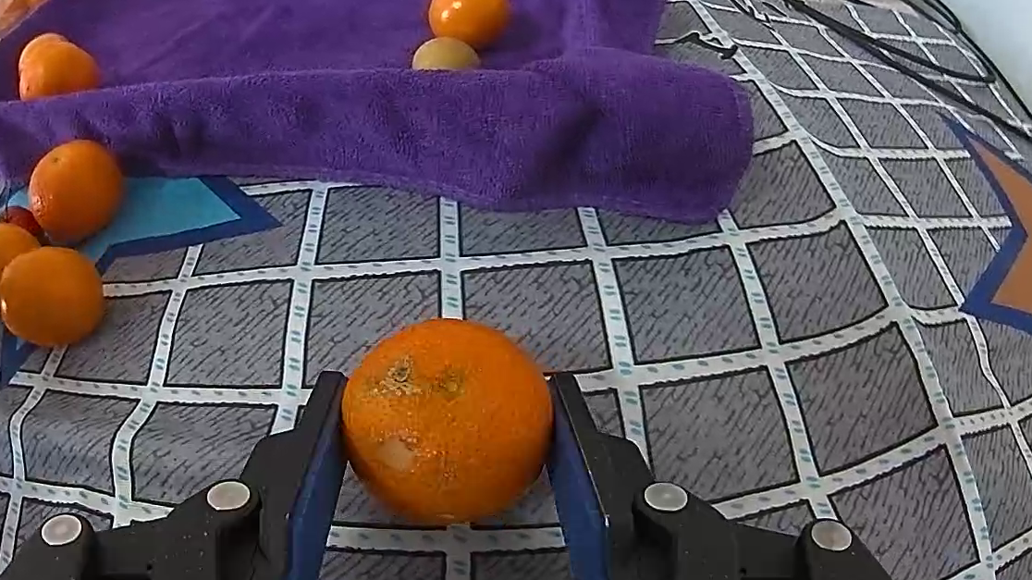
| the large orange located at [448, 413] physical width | 4 cm. |
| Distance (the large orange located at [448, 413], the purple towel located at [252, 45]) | 22 cm. |
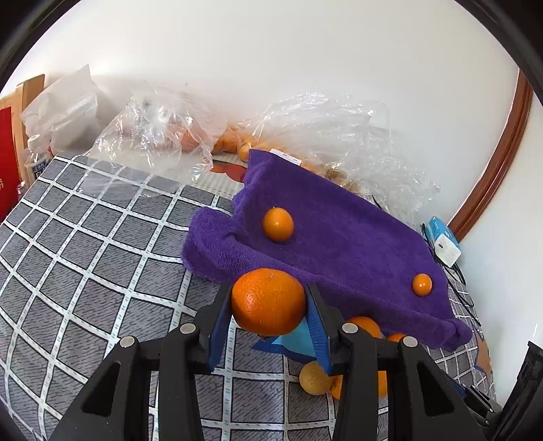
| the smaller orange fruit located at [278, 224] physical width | 3 cm. |
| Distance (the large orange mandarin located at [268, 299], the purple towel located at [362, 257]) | 20 cm. |
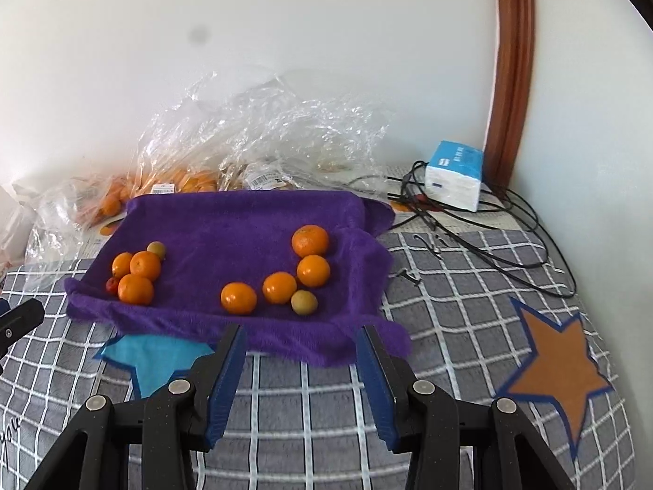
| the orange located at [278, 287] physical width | 3 cm. |
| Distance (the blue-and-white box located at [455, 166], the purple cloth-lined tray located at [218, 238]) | 36 cm. |
